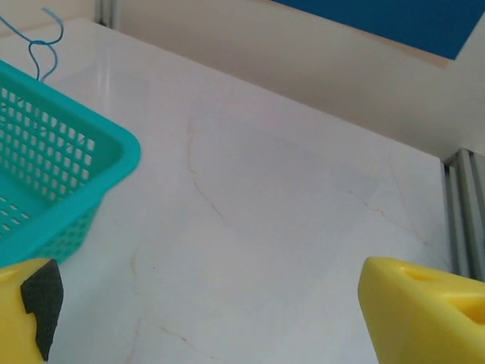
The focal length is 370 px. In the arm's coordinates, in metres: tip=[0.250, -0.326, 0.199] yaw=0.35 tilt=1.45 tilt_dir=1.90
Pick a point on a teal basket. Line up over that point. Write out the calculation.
Teal basket: pixel (12, 164)
Going straight down, the gripper lands: below the picture
Offset right in the picture ≈ -0.158 m
Offset up in the picture ≈ 0.213 m
Picture right, in the arm's axes = (cos(yaw), sin(yaw)) = (cos(0.35), sin(0.35)) = (0.939, 0.343)
Picture up, in the arm's axes = (-sin(yaw), cos(yaw)) = (-0.343, 0.939)
Move = offset right · picture right + offset up · picture up = -0.158 · (0.939, 0.343) + 0.213 · (-0.343, 0.939) = (-0.221, 0.146) m
Goal = tip + move = (0.250, -0.326) + (-0.221, 0.146) = (0.029, -0.180) m
Distance to move = √((-0.221)² + 0.146²) = 0.265 m
Lined up to begin with (within 0.02 m)? 0.265 ≥ 0.02, so no
